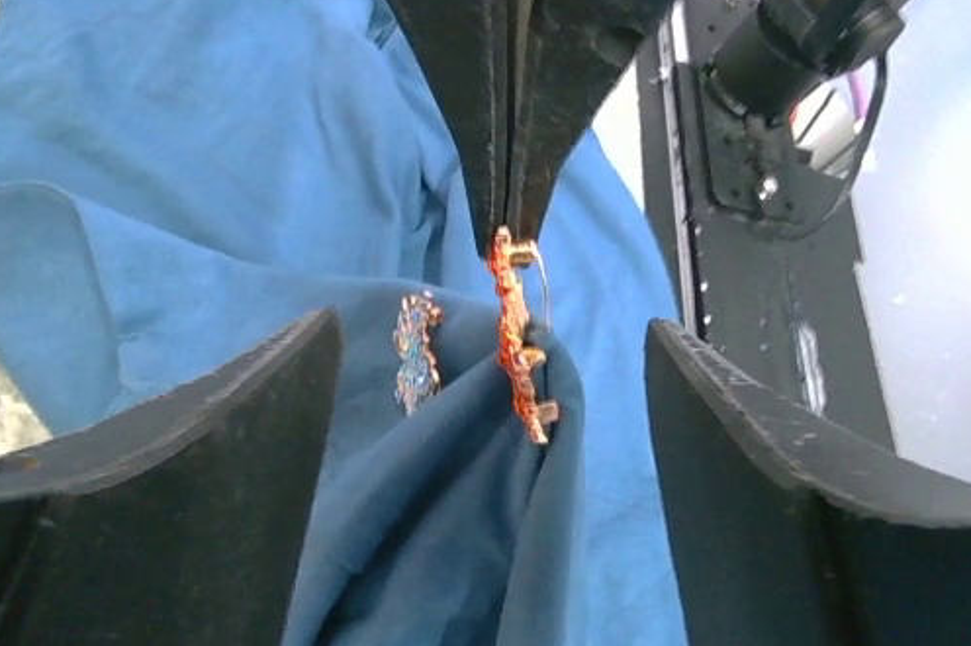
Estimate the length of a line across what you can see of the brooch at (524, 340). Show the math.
Real size ≈ 4.3 cm
Edges: (514, 242), (536, 442)
Size in the image = √((536 − 514)² + (442 − 242)²) = 201 px
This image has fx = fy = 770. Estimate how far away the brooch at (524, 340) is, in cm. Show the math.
Distance = focal length × real size / size in the image = 770 × 4.3 / 201 = 16.5 cm
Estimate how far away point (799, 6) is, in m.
0.42
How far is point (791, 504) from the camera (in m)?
0.07
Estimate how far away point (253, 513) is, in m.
0.10
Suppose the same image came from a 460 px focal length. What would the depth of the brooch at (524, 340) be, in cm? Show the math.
Distance = focal length × real size / size in the image = 460 × 4.3 / 201 = 9.8 cm
